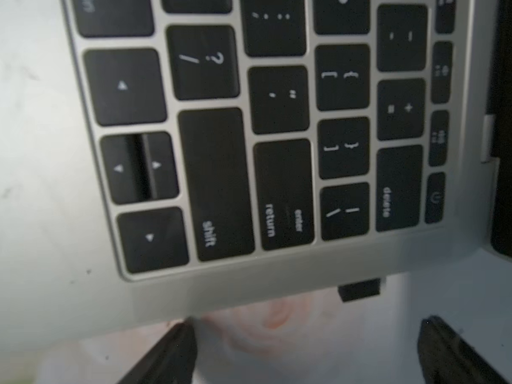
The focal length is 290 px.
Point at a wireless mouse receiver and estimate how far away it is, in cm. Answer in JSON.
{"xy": [360, 289], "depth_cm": 10.8}
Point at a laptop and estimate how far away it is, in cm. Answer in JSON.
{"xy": [20, 124], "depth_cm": 7.0}
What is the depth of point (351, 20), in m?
0.080
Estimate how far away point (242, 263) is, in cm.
9.0
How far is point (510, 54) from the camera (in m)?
0.092
